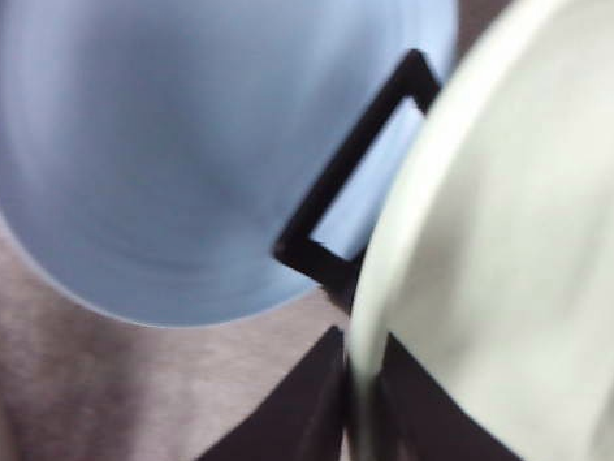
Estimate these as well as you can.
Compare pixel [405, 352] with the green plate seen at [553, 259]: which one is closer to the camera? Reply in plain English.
Should be pixel [405, 352].
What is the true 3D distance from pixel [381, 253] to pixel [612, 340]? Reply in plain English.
About 0.104 meters apart.
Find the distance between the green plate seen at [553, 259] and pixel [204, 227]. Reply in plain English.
It comes to 0.151 meters.
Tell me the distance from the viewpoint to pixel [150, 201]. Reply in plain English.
Roughly 0.234 meters from the viewpoint.
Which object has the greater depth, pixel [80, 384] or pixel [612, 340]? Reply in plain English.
Pixel [80, 384] is the farther one.
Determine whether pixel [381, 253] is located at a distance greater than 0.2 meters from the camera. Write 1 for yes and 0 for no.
0
